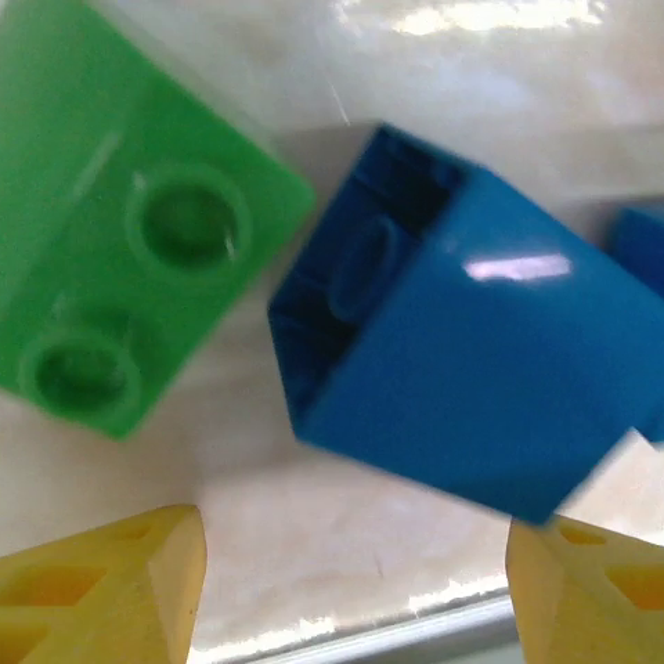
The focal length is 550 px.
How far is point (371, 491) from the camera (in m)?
0.10
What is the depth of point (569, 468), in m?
0.07
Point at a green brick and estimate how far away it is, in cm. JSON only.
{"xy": [98, 215], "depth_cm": 4.4}
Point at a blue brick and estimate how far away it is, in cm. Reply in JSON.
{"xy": [466, 352], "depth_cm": 5.5}
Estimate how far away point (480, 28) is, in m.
0.07
